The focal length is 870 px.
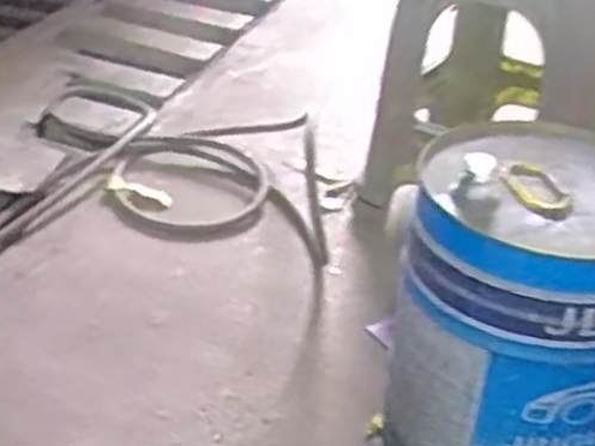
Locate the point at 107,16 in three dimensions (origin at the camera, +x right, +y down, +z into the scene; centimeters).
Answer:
(-48.9, -53.3, 226.0)

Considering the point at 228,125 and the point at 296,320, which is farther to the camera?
the point at 228,125

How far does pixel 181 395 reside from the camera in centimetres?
108.7

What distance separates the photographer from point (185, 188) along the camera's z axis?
152.2 centimetres

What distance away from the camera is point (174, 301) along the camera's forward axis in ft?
4.148

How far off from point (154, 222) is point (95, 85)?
2.011 ft

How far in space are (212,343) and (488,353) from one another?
484 millimetres

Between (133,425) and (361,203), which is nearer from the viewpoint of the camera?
(133,425)

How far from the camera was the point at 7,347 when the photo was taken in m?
1.168

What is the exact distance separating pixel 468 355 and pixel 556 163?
0.765 feet

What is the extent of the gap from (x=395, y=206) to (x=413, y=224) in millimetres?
576

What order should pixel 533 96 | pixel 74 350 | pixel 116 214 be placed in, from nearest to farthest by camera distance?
pixel 74 350
pixel 116 214
pixel 533 96

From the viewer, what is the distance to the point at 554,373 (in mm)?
808

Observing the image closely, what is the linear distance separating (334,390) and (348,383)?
2.5 cm

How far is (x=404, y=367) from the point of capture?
91.0 centimetres

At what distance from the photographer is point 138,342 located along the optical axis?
1.179 metres

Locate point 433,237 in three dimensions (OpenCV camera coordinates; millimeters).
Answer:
(127, 14, 802)

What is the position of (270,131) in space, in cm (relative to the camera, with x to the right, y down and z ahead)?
(-5.0, -17.0, 161.4)

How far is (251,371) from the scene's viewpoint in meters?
1.136

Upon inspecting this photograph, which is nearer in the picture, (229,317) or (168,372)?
(168,372)

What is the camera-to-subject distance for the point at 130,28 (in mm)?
2143

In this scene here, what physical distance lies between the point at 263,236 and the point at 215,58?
773 mm

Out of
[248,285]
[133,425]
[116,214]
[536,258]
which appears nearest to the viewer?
[536,258]
